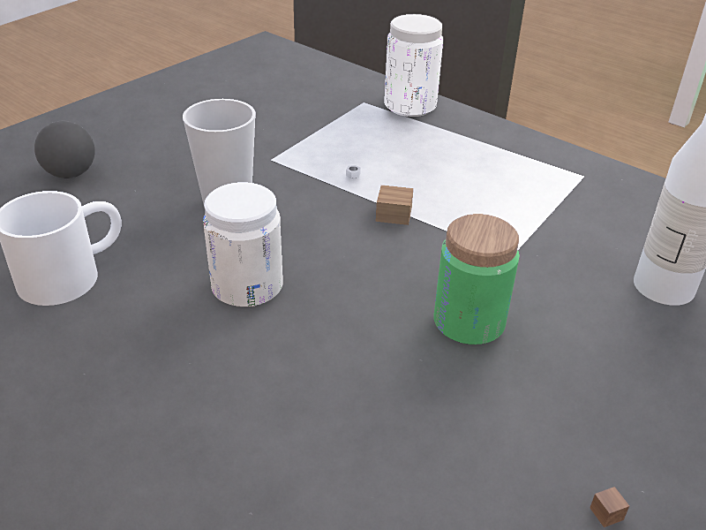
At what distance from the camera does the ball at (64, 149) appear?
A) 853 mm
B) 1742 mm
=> A) 853 mm
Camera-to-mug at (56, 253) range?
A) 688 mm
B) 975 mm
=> A) 688 mm
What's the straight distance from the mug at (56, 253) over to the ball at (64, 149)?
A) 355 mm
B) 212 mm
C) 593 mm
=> B) 212 mm
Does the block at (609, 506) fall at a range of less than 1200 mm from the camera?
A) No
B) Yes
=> B) Yes
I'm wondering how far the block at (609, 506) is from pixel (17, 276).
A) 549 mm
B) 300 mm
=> A) 549 mm
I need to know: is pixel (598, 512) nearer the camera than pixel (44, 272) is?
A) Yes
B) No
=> A) Yes
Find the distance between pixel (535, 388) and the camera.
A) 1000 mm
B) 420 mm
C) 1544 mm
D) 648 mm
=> D) 648 mm
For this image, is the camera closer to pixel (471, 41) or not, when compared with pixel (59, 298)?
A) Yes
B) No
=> B) No
